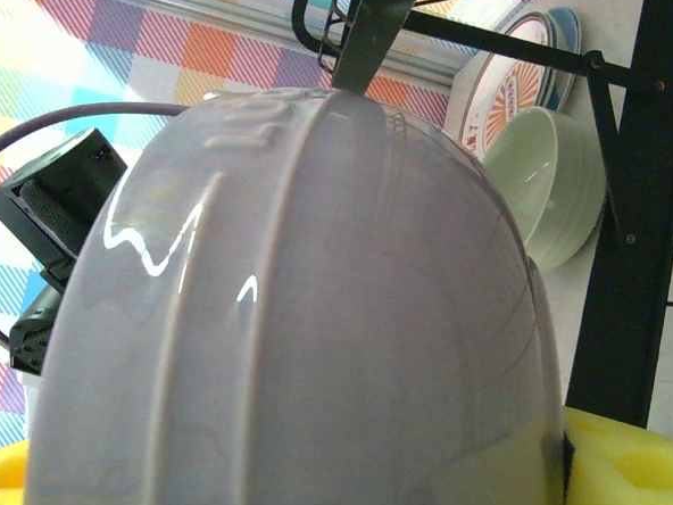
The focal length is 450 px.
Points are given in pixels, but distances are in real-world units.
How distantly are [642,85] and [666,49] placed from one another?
0.03 meters

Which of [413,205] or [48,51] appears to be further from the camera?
[48,51]

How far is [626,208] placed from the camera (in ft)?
0.87

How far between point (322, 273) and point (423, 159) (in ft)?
0.09

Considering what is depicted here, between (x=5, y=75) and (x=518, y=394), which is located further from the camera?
(x=5, y=75)

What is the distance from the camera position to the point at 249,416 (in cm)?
4.8

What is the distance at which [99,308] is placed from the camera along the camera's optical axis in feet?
0.19

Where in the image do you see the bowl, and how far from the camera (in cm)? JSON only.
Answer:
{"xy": [309, 326], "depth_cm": 5.3}

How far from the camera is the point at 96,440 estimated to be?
0.168ft

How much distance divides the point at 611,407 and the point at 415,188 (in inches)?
10.50

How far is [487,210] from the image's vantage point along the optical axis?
0.239 feet

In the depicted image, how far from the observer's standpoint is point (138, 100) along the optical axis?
0.83 m

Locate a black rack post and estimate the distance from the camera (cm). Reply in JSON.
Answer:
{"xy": [645, 213], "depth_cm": 26.8}

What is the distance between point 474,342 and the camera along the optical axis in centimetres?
6.2

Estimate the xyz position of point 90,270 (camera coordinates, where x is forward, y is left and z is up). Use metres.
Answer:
(0.060, 0.034, -0.002)

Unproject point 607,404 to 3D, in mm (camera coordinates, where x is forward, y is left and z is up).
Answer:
(263, -160, -89)

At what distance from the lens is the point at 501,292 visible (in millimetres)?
68

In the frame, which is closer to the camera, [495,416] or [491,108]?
[495,416]

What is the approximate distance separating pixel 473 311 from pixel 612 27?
0.49m
